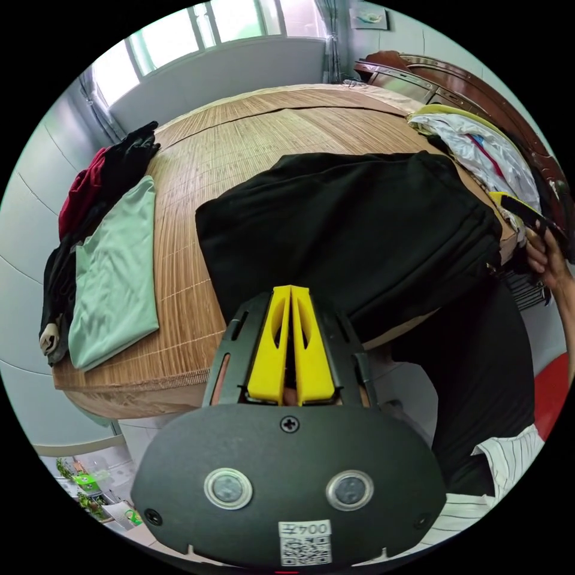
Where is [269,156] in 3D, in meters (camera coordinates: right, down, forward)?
(-0.047, -0.330, 0.329)

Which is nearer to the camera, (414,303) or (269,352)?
(269,352)

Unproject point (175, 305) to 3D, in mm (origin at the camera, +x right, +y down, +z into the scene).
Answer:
(-171, 18, 221)

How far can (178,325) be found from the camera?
21.1 cm

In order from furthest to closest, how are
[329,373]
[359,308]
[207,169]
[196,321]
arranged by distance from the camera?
[207,169] > [196,321] > [359,308] > [329,373]

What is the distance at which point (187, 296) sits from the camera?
8.82 inches

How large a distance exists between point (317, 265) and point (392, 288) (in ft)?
0.292

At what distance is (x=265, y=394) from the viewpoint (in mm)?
60

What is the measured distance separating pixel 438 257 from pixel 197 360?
350 mm

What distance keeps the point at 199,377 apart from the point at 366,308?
8.60 inches

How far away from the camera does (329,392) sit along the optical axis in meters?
0.061

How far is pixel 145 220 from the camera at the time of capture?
0.944 ft

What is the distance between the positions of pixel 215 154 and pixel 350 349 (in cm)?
57.2

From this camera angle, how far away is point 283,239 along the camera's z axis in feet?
0.658

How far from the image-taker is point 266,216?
0.209 m

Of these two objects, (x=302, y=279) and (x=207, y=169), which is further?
(x=207, y=169)

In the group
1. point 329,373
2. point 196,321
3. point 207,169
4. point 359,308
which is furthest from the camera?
point 207,169

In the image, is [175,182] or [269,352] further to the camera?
[175,182]

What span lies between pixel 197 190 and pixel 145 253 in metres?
0.179

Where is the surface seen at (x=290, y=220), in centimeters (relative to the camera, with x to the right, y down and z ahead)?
(0.1, -9.4, 20.7)

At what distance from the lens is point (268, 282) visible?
7.46 inches

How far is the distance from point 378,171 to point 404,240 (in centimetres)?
15.4

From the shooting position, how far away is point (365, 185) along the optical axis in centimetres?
22.2
